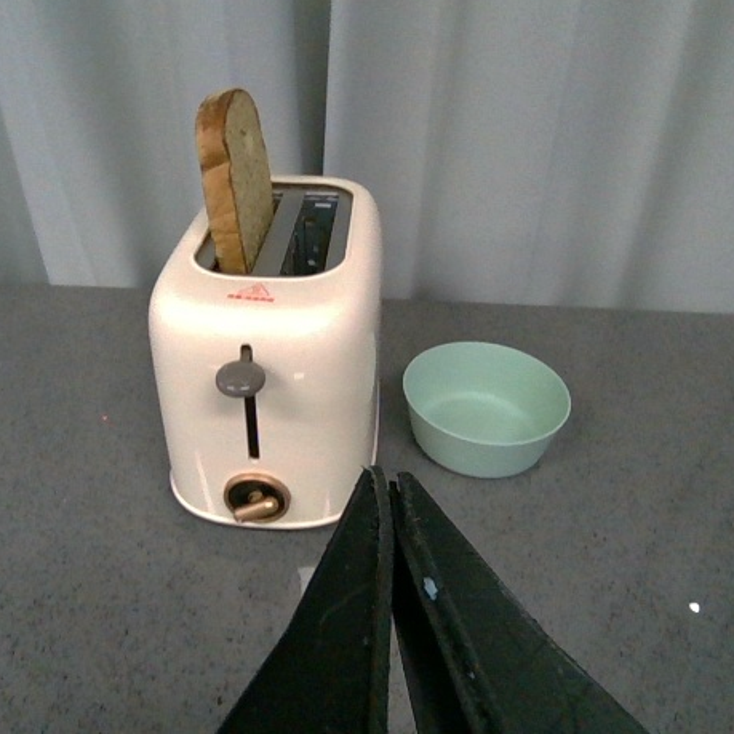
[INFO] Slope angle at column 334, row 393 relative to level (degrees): 88 deg
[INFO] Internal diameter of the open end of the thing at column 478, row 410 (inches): 4.6 inches
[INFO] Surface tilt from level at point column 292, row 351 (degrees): 75 deg
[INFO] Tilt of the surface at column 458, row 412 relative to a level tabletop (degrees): 7 deg
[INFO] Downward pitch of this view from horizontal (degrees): 33 deg
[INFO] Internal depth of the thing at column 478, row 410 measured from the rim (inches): 1.7 inches
